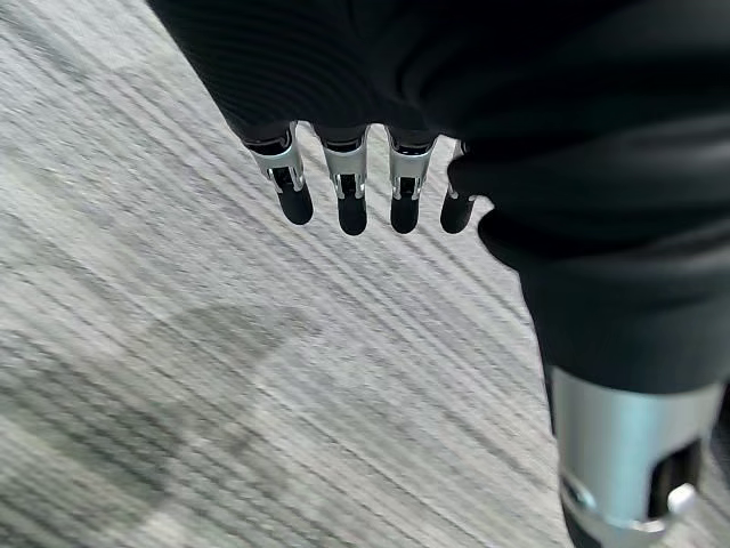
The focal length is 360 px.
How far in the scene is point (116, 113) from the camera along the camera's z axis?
0.926ft

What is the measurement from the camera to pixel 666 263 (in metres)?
0.049

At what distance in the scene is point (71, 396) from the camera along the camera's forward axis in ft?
0.653

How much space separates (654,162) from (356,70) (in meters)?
0.054

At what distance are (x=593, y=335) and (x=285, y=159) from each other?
11.5 centimetres

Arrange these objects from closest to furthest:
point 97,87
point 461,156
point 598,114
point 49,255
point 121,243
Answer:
1. point 598,114
2. point 461,156
3. point 49,255
4. point 121,243
5. point 97,87

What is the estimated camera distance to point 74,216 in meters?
0.237

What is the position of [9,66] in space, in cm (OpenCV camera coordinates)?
(-26.4, -16.6, 25.3)

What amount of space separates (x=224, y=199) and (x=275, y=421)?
186mm

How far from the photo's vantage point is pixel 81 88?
10.84 inches

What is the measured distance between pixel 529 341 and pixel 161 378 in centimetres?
39.0

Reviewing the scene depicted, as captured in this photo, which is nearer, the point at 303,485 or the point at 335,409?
the point at 303,485

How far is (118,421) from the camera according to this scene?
0.205 meters

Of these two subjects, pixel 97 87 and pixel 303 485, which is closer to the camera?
pixel 303 485

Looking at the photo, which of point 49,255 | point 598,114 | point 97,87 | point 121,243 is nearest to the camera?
point 598,114

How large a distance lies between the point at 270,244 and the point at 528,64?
28.2 centimetres

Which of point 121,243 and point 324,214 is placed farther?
point 324,214

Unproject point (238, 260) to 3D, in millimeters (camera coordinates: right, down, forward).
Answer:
(-107, -27, 286)

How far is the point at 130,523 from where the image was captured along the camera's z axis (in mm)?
191

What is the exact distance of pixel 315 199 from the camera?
0.355 meters

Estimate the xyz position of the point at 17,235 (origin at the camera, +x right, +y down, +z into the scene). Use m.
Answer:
(-0.216, -0.036, 0.216)

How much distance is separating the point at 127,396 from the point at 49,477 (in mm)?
50

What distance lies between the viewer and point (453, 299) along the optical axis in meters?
0.403
